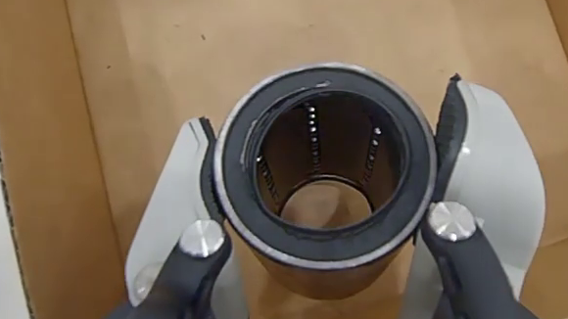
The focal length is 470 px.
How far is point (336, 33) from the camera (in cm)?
19.9
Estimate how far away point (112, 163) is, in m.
0.18
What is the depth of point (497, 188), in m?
0.10
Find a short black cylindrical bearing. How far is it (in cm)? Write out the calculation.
Location: (320, 244)
Endpoints: (251, 247), (404, 94)
Apparent size = √((404 - 251)² + (247 - 94)²) = 216 px
Real size ≈ 4.8 cm
Depth = focal length · real size / apparent size = 470 · 4.8 / 216 = 10.4 cm
